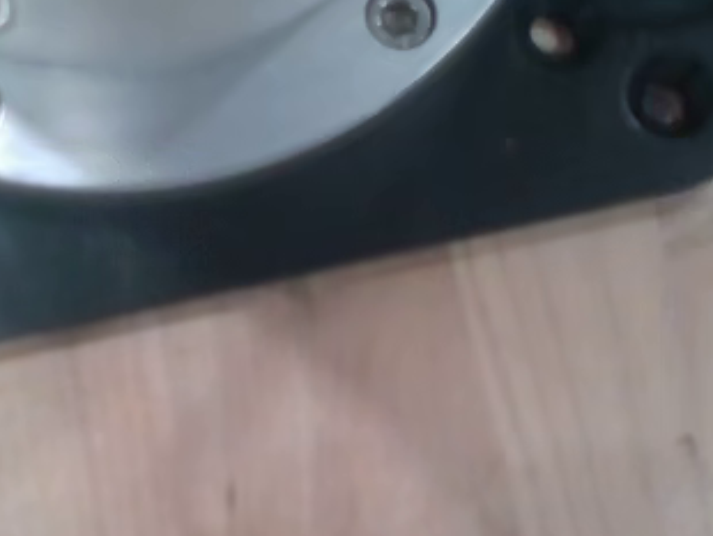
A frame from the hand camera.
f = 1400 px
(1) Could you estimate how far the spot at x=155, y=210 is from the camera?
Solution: 16.3 centimeters
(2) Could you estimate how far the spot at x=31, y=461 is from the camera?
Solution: 17.9 centimeters
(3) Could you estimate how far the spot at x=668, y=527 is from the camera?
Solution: 18.3 centimeters
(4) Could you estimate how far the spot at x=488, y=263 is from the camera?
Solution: 18.6 centimeters
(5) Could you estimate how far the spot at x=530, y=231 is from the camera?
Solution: 18.7 centimeters
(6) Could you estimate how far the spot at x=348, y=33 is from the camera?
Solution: 14.5 centimeters
